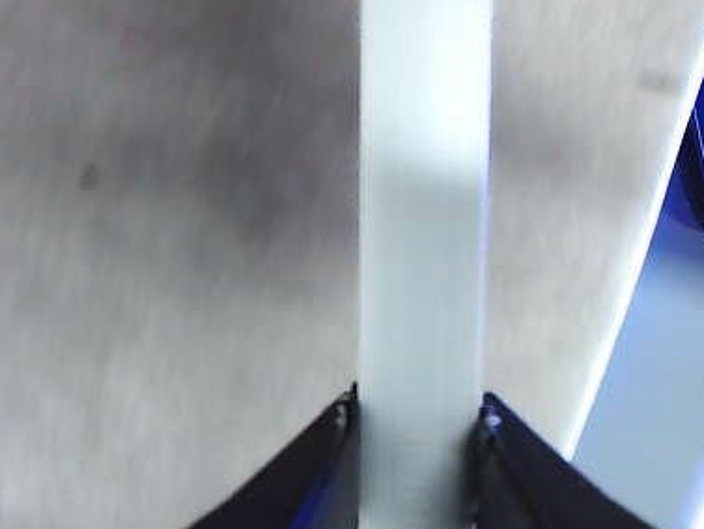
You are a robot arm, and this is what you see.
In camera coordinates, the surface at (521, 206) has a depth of 22 cm.
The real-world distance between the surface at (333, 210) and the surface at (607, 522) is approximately 15 cm.
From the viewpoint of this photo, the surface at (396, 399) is 12 cm away.
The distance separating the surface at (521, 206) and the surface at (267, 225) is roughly 7 cm.
